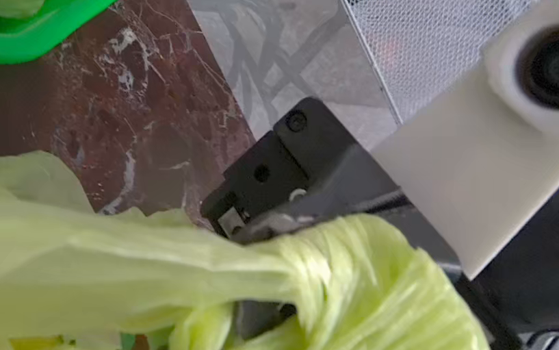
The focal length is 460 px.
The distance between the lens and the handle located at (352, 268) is four inches.
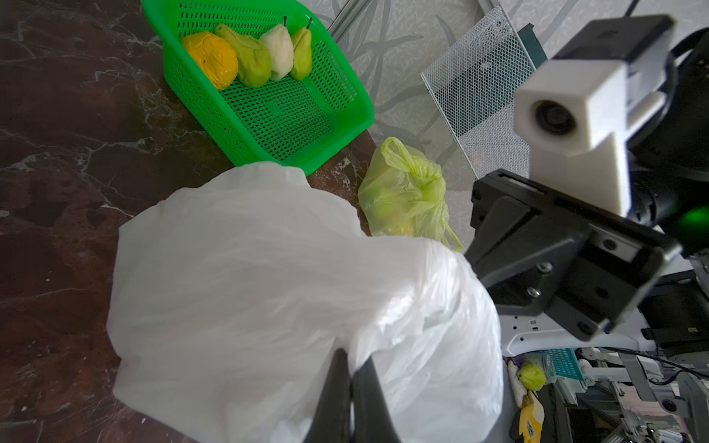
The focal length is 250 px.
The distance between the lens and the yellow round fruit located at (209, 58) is thirteen inches.
